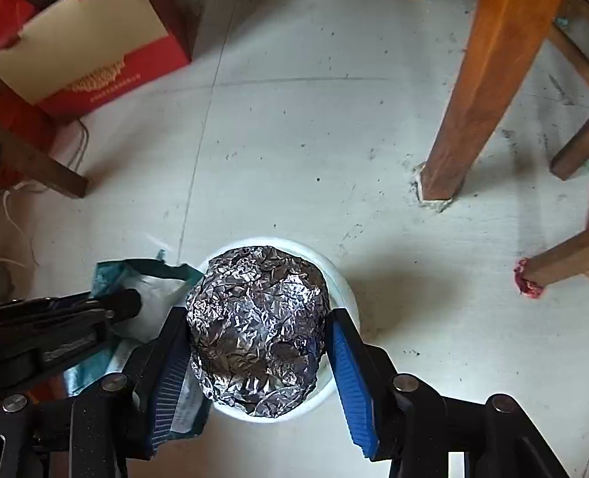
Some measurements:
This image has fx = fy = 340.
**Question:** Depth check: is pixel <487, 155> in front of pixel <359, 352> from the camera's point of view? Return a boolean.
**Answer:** false

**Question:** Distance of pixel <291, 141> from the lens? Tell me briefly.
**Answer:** The image puts pixel <291, 141> at a depth of 555 mm.

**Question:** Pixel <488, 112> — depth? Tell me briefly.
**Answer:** The camera sees pixel <488, 112> at a depth of 262 mm.

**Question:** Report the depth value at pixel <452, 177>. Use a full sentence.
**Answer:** From the look of it, pixel <452, 177> is 408 mm from the camera.

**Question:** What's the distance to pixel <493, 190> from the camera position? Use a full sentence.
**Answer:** The estimated depth of pixel <493, 190> from the camera is 481 mm.

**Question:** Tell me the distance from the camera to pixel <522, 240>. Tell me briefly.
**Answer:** In camera coordinates, pixel <522, 240> has a depth of 454 mm.

